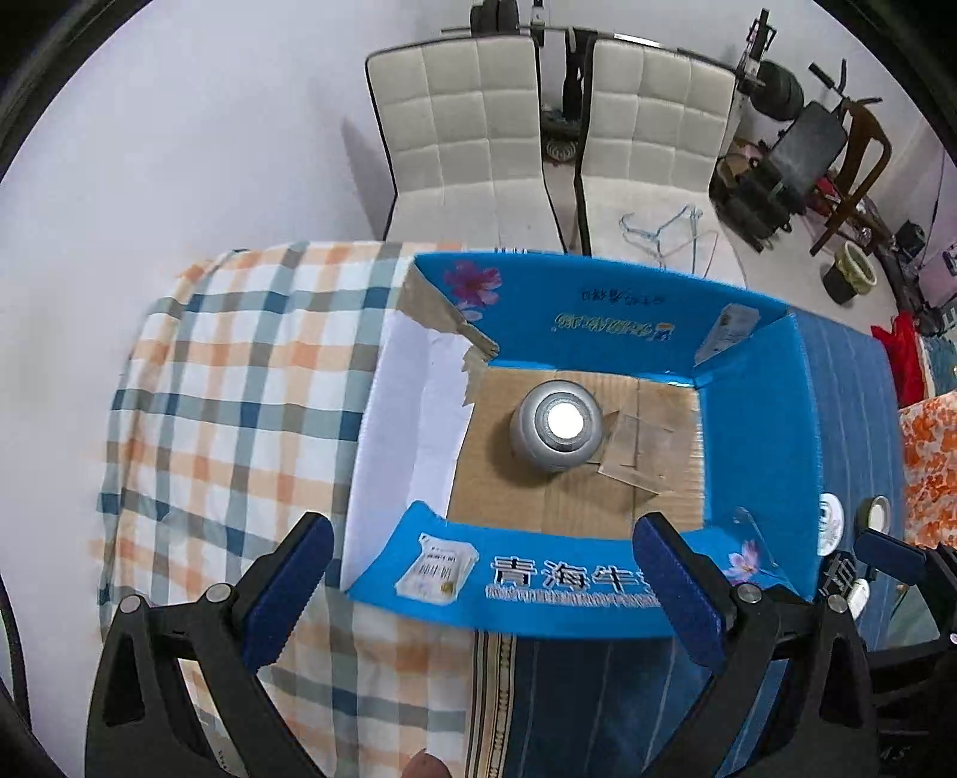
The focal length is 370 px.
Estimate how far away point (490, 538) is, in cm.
28.0
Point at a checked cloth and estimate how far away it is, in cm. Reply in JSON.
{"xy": [240, 398], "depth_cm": 35.9}
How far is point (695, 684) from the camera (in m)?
0.243
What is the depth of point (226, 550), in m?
0.306
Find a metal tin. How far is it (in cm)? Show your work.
Location: (556, 428)
Edge pixels: (531, 463), (585, 389)
Span in pixels = √((585 − 531)² + (463 − 389)²) = 92 px
True span ≈ 7.0 cm
Distance = focal length × true span / span in pixels = 370 × 7.0 / 92 = 28.2 cm
